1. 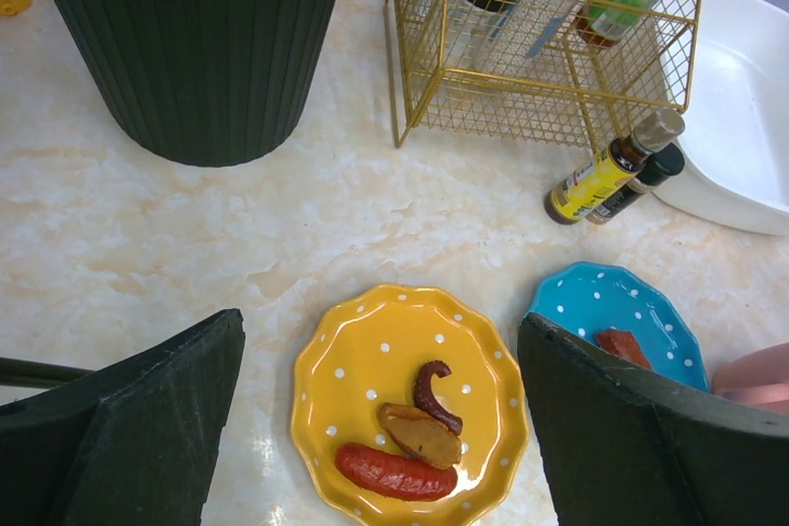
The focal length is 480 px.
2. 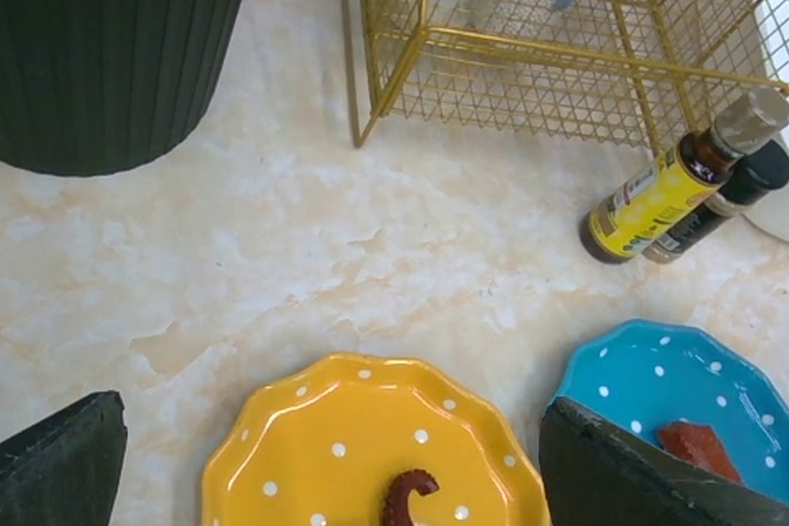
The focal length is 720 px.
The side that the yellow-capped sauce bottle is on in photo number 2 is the right.
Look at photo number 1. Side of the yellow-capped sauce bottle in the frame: right.
